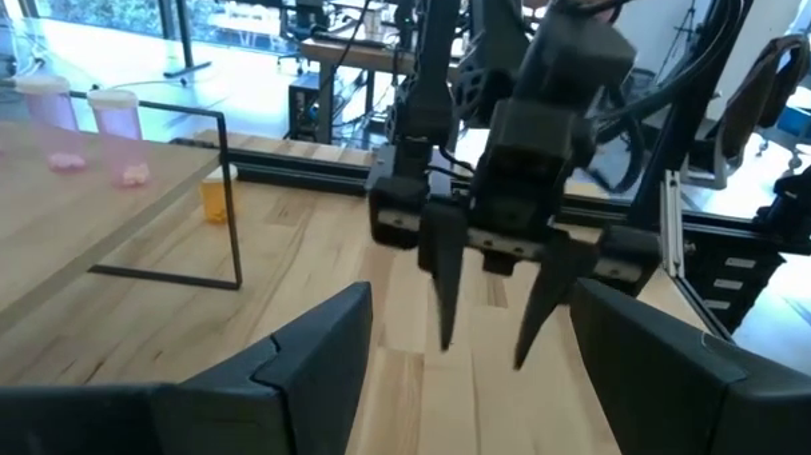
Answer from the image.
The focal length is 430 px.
the pink bottle at (114, 104) camera range:
0.264 m
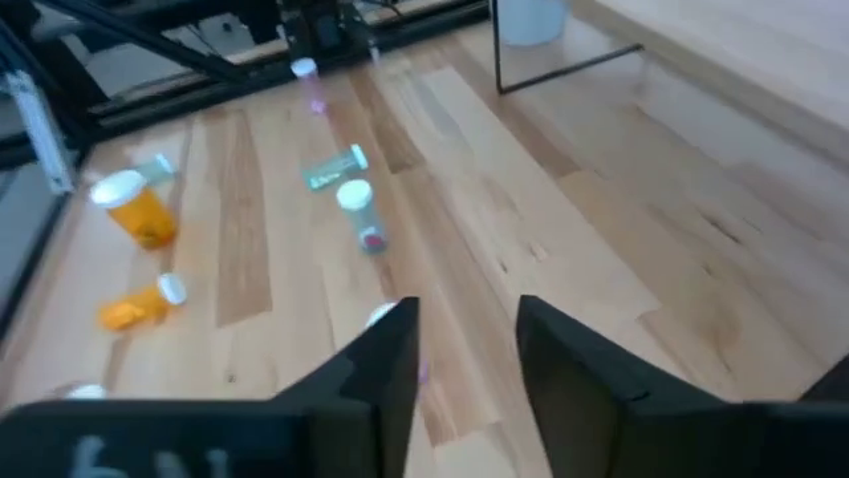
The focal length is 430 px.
the orange bottle at (122, 194) camera range:
0.376 m
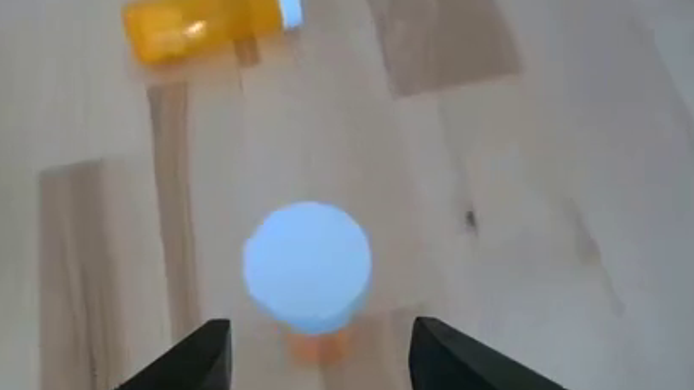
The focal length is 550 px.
the orange medicine bottle camera range:
0.199 m
